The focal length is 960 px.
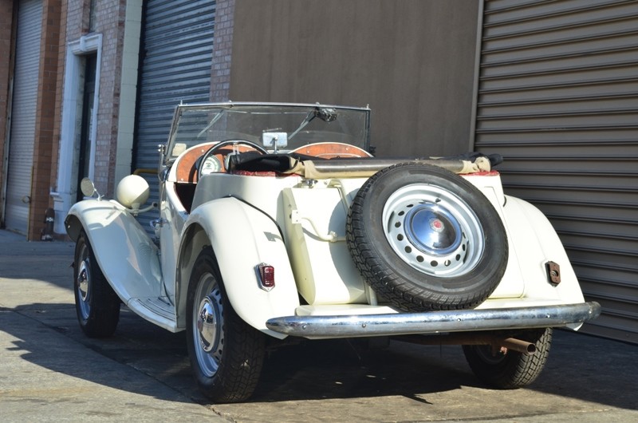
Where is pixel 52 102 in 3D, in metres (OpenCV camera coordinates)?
(-5.03, -2.05, 18.08)

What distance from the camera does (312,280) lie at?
437 cm

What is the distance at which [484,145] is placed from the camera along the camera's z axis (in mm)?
8250

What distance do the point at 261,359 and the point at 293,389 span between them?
0.69m

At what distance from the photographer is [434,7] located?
8.86m

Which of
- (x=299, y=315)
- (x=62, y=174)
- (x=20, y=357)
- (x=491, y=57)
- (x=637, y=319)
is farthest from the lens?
(x=62, y=174)

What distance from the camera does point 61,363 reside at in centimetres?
560

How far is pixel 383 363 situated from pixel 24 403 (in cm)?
227

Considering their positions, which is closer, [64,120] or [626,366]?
[626,366]

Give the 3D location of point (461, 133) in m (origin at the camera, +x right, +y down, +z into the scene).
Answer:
(1.26, -0.69, 8.47)

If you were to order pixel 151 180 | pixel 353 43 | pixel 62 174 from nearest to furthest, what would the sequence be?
pixel 353 43, pixel 151 180, pixel 62 174

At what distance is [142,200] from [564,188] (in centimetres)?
325

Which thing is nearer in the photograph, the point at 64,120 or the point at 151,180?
the point at 151,180

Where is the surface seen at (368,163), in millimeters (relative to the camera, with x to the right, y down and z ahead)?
(244, -240, 4773)

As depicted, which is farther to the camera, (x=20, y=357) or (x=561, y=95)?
(x=561, y=95)

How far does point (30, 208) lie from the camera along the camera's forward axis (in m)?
17.8

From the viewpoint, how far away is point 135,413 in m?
4.41

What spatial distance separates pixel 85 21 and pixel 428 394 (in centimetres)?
1330

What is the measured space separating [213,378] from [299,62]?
6778 mm

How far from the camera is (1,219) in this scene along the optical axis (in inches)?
796

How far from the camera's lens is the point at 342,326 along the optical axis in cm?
410

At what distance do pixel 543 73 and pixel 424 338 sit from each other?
12.1ft

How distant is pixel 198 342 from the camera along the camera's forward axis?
4.80 meters
